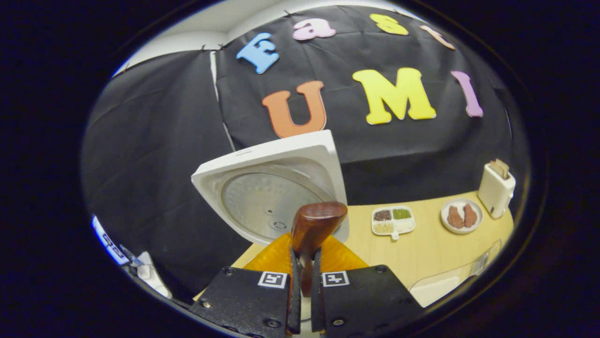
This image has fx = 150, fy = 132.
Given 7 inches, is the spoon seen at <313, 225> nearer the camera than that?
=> Yes
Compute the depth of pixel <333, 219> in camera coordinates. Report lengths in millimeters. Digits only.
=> 77
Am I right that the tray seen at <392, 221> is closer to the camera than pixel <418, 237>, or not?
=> No
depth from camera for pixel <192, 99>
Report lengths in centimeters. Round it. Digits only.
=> 55
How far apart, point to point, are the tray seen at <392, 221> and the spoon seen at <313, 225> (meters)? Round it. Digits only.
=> 0.51
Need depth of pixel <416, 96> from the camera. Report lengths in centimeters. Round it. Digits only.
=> 45
